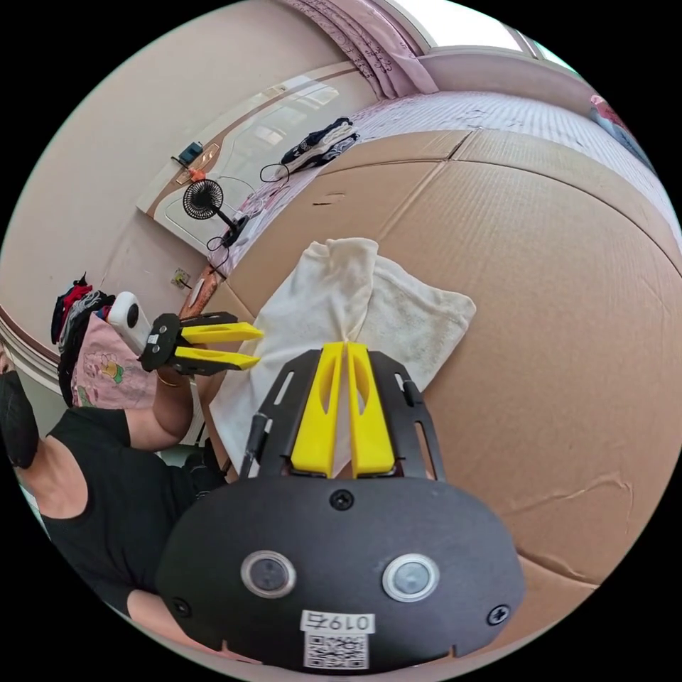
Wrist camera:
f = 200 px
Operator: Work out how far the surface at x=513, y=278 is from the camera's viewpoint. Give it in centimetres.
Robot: 21.0 centimetres
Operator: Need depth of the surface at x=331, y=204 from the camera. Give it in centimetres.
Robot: 54.9 centimetres
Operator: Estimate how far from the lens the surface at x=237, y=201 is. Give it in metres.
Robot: 1.185 metres
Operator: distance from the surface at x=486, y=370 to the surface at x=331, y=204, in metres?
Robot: 0.635 metres
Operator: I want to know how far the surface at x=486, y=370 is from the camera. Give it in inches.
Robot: 8.0 inches
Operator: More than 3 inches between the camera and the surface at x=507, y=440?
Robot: Yes
